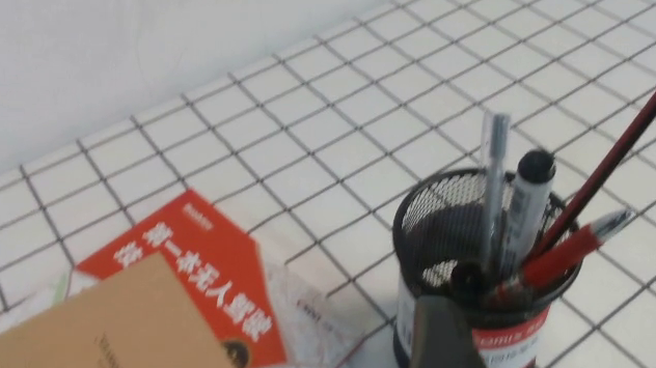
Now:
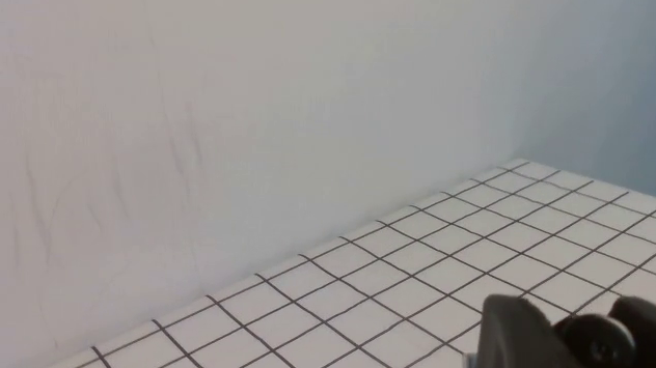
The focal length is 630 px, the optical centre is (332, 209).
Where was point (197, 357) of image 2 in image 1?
[269, 107]
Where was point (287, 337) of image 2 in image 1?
[342, 94]
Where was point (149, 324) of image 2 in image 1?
[226, 78]
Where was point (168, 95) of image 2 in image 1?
out of view
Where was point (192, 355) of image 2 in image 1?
[264, 105]
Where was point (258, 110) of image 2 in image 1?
out of view
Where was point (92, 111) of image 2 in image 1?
out of view
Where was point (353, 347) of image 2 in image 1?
[398, 105]
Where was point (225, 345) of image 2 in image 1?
[291, 99]
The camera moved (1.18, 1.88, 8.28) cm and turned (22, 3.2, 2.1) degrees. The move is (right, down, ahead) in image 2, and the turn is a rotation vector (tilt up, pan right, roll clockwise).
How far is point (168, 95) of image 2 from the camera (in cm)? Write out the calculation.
Same point in image 1: out of view, so can't triangulate
Depth ≈ 45.6 cm
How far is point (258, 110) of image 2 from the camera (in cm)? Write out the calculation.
Same point in image 1: out of view, so can't triangulate
Depth ≈ 50.8 cm
